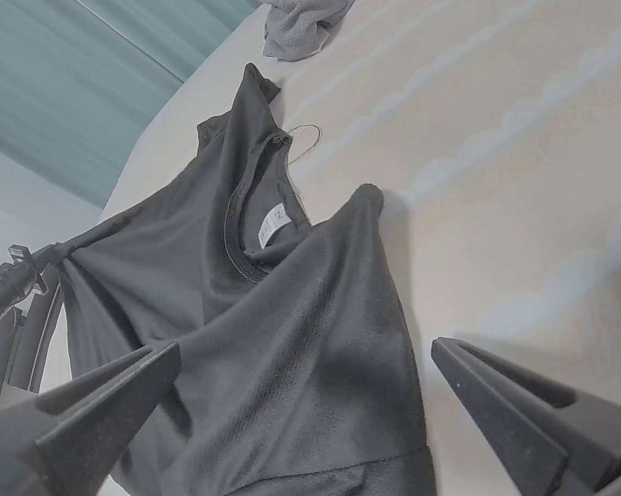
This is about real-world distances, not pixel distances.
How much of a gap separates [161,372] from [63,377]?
674 mm

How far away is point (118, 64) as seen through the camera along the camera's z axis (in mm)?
1196

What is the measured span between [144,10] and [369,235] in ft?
5.672

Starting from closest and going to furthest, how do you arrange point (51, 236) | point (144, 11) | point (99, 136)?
point (144, 11)
point (99, 136)
point (51, 236)

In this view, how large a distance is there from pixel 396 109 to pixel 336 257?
0.111 meters

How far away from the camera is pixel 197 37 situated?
117.4 cm

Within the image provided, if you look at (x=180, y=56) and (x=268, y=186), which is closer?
(x=268, y=186)

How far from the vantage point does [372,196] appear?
0.462 feet

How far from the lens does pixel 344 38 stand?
259mm

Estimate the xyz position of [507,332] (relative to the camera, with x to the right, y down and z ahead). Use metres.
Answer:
(0.072, 0.033, 0.090)

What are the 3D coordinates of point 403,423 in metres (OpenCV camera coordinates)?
(0.036, 0.069, 0.099)

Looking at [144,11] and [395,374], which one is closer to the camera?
[395,374]

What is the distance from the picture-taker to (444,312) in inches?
4.29

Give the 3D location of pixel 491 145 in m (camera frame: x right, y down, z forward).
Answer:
(0.090, -0.048, 0.118)

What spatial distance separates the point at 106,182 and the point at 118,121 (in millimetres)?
668

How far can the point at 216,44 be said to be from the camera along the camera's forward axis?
1226 mm

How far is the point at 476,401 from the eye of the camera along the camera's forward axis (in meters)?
0.070

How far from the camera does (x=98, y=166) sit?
1.787m

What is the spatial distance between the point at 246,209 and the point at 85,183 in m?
2.554

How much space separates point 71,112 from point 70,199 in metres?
0.965

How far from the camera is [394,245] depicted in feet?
0.448

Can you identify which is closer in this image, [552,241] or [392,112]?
[552,241]

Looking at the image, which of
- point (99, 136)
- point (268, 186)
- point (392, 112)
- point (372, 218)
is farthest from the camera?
point (99, 136)
